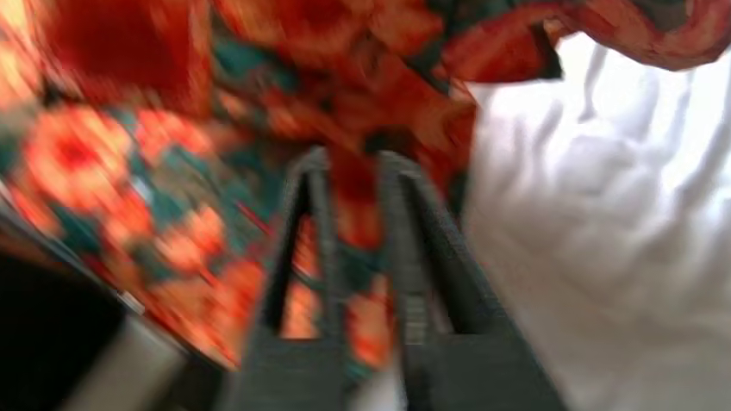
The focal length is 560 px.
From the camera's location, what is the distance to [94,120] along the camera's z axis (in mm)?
503

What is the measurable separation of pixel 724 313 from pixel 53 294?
0.557 metres

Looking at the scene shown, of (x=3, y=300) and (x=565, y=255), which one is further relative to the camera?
(x=565, y=255)

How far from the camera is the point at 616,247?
50.2 centimetres

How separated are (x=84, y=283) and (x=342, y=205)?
23.8 centimetres

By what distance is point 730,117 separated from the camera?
505 millimetres

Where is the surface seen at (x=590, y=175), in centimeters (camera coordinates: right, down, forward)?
(19.6, -2.8, 50.5)

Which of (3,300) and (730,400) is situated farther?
(730,400)

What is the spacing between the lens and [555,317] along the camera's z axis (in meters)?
0.500

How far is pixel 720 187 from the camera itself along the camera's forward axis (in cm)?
50.6

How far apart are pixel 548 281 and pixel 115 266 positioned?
39.6 centimetres

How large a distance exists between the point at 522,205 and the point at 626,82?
0.140m

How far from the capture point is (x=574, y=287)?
19.73 inches

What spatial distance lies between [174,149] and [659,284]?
444 mm

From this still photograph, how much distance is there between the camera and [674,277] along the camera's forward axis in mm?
501

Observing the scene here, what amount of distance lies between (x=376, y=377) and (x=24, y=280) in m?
0.291

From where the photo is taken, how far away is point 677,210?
1.652ft

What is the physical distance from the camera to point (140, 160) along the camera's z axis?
0.501m

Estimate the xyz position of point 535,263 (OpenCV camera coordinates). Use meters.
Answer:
(0.148, 0.049, 0.505)

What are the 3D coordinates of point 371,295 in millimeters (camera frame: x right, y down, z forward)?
(4, 77, 492)
